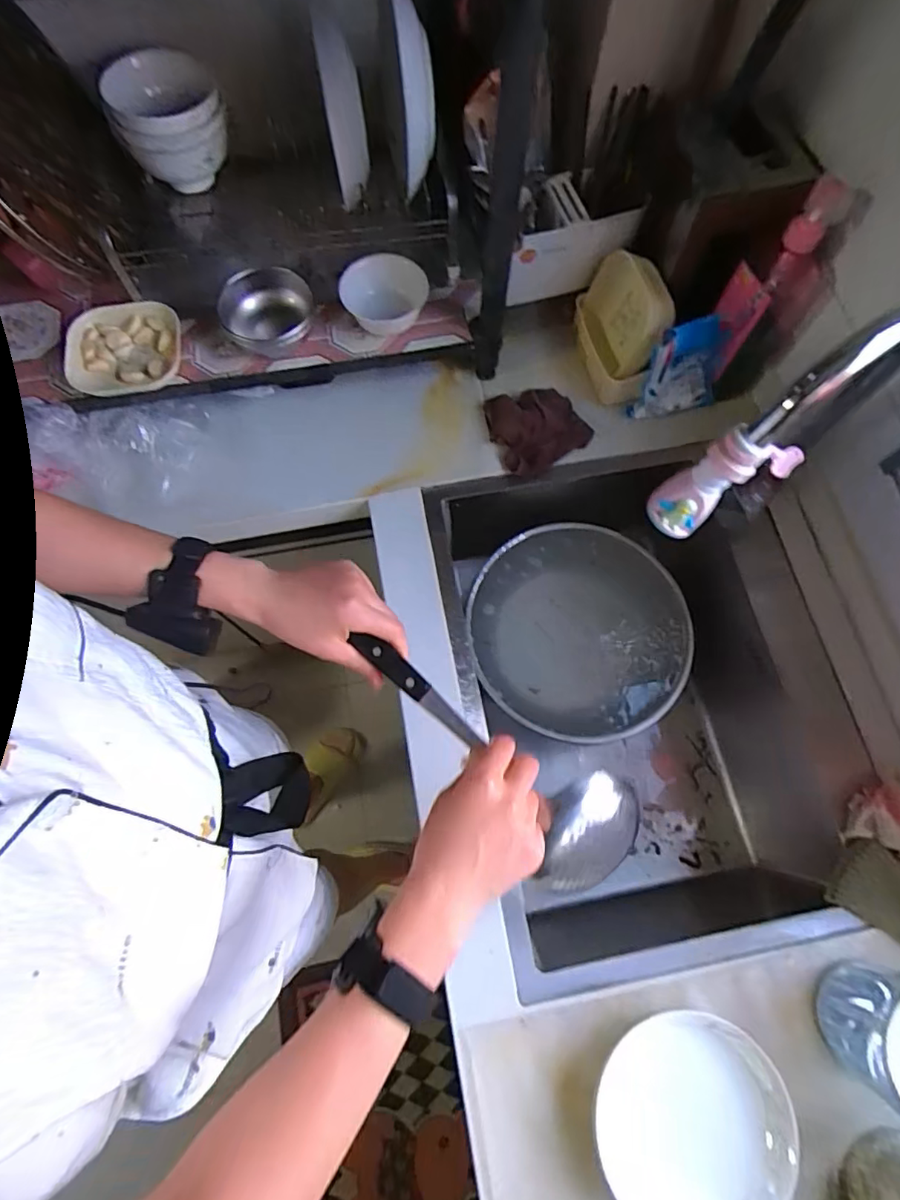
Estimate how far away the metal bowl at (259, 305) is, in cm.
68.8
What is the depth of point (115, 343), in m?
0.67
